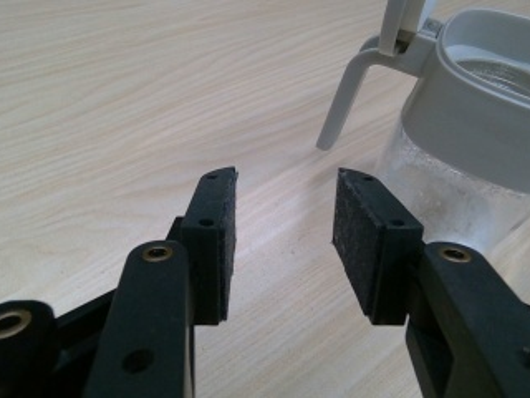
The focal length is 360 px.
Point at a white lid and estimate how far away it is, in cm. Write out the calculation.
Position in the image: (413, 19)
Edge pixels: (383, 21), (418, 29)
Size in the image = √((418 - 383)² + (29 - 21)²) = 36 px
Physical size ≈ 1.4 cm
Depth = focal length · physical size / size in the image = 360 · 1.4 / 36 = 14.0 cm
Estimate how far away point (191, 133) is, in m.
0.248
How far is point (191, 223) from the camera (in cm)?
8.1
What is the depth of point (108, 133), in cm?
24.1
